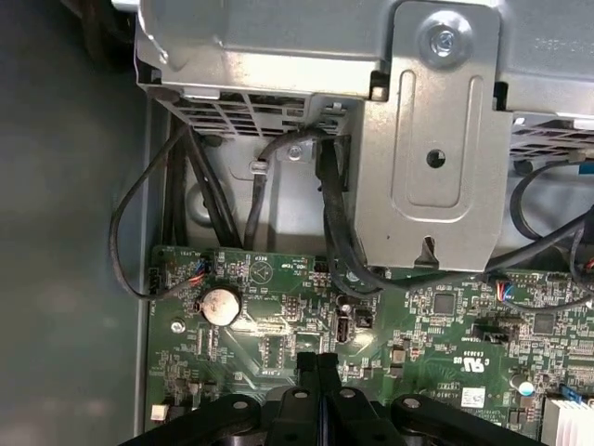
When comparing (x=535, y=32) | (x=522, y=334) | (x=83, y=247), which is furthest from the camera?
(x=522, y=334)

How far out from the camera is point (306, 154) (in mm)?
210

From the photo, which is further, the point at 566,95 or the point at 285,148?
the point at 285,148

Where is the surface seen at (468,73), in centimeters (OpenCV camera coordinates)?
(5.5, -4.8, 11.5)

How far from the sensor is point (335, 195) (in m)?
0.13

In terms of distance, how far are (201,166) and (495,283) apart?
16.6 centimetres

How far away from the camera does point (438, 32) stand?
0.376 ft

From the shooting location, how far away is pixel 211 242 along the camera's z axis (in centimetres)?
21.7

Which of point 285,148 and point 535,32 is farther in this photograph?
point 285,148

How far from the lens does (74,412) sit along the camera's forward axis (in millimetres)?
139

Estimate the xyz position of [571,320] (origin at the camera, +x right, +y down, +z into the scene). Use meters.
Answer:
(0.156, 0.053, 0.206)

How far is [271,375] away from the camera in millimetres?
206

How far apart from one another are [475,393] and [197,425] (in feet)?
0.58

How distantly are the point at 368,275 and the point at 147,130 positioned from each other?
0.13 m

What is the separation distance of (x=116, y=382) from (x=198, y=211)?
9.7 centimetres

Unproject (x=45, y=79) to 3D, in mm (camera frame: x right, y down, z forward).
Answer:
(-76, -45, 110)

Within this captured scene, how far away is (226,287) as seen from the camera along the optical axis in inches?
7.81

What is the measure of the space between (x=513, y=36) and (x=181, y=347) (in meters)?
0.20

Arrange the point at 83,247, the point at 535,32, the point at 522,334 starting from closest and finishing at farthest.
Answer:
the point at 535,32 < the point at 83,247 < the point at 522,334

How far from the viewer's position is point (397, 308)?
204 mm

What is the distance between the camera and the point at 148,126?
18.7 cm

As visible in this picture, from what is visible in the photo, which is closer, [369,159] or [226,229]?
[369,159]

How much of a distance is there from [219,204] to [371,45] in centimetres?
12.2
